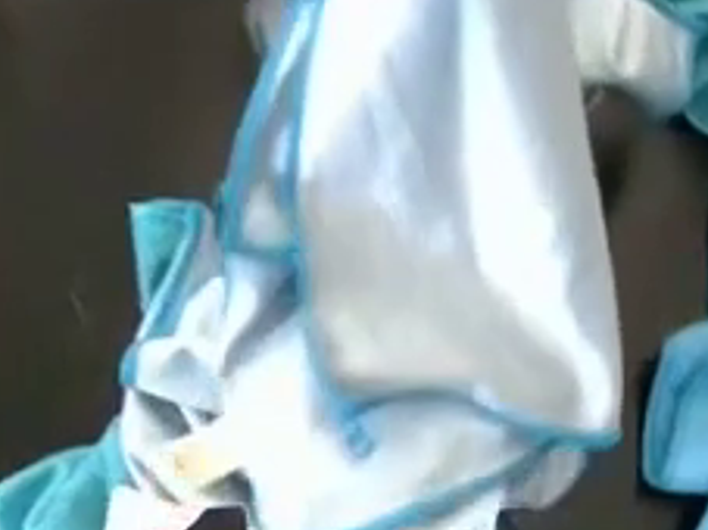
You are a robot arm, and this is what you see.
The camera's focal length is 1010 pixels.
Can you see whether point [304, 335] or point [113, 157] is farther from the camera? point [113, 157]
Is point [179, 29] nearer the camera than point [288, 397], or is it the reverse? point [288, 397]
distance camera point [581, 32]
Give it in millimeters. 482 mm
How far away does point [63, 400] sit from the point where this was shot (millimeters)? 494 mm
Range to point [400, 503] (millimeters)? 413 mm
